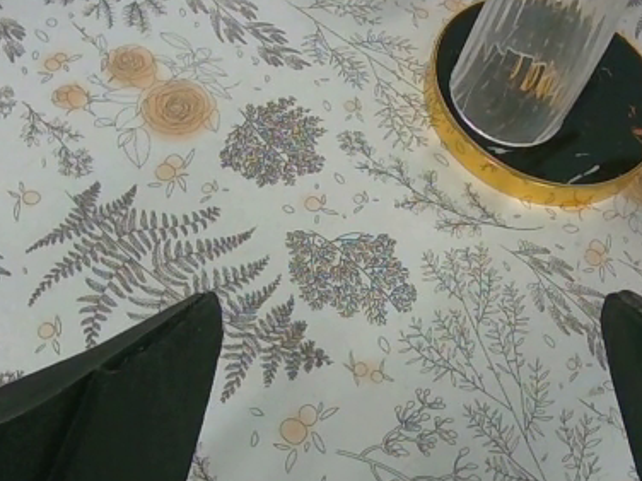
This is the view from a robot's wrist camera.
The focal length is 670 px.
### Pick the nearer of the surface at (615, 197) and the surface at (55, 413).
The surface at (55, 413).

### Which is farther from the spot the photo was taken from, the surface at (246, 376) or the surface at (576, 217)?
The surface at (576, 217).

### I'd like the distance from the camera to the surface at (466, 266). Give it in centimeters.
36.4 centimeters.

### depth from camera for the surface at (313, 379)
Give it in centimeters.
33.1 centimeters.

### Has the surface at (262, 396) got more than 18 centimeters of space between it and the camera?
Yes.

